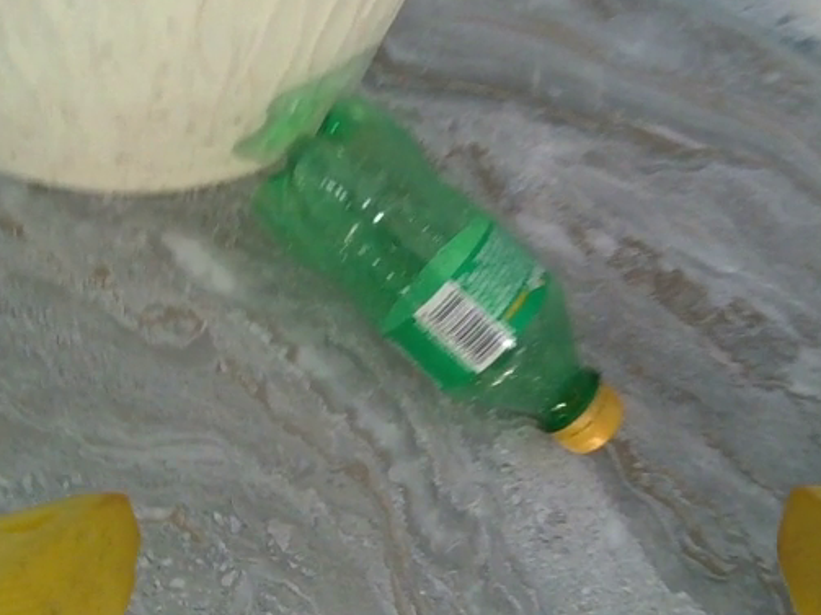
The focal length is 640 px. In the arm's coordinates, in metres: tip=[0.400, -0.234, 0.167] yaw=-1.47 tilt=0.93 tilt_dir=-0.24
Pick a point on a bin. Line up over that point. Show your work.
Bin: pixel (129, 43)
Going straight down, the gripper lands at: (279, 546)
Gap right in the image ≈ -0.065 m
Gap up in the image ≈ 0.115 m
Image right, in the arm's axes = (cos(yaw), sin(yaw)) = (cos(-1.47), sin(-1.47)) = (0.101, -0.995)
Image up, in the arm's axes = (-sin(yaw), cos(yaw)) = (0.995, 0.101)
Move = gap right × image right + gap up × image up = -0.065 × (0.101, -0.995) + 0.115 × (0.995, 0.101) = (0.108, 0.076) m
Goal = tip + move = (0.400, -0.234) + (0.108, 0.076) = (0.508, -0.158) m
Distance to move = √(0.108² + 0.076²) = 0.132 m
Already lined up (within 0.02 m)? 0.132 ≥ 0.02, so no
